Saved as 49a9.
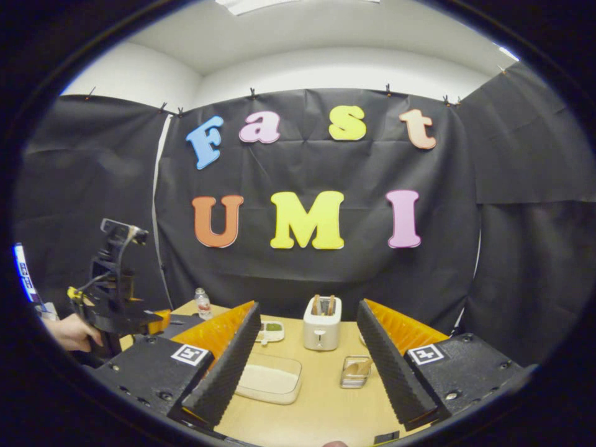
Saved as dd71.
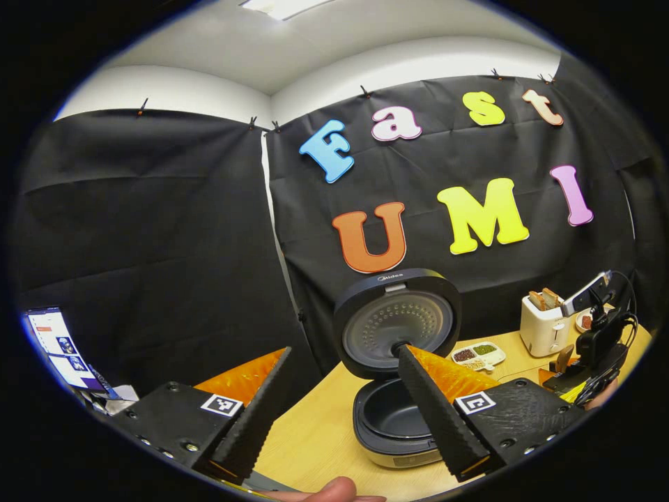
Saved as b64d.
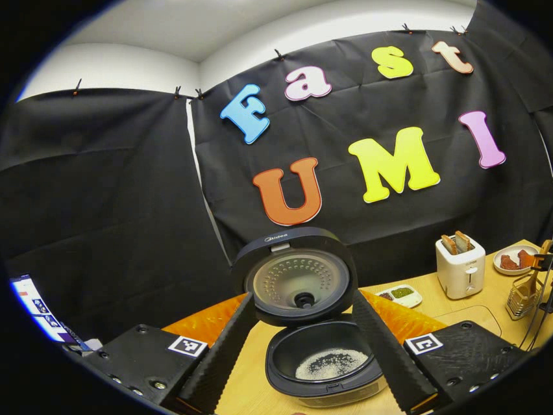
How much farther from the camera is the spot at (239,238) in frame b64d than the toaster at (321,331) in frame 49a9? 47cm.
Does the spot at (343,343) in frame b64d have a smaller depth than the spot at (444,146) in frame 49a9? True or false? True.
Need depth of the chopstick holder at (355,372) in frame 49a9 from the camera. About 36cm.
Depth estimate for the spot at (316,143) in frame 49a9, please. About 97cm.
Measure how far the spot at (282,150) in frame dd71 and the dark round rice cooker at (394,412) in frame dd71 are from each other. About 129cm.
